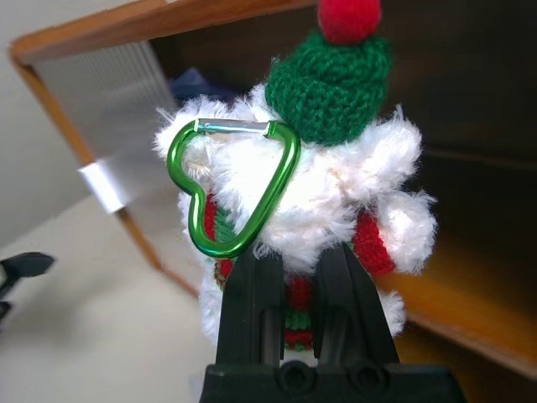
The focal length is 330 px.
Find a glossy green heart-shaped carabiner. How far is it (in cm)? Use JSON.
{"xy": [277, 130], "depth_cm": 8.8}
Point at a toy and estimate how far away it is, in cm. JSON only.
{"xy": [344, 196], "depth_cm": 8.8}
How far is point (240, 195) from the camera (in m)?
0.090
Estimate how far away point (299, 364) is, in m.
0.059
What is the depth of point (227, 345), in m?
0.068
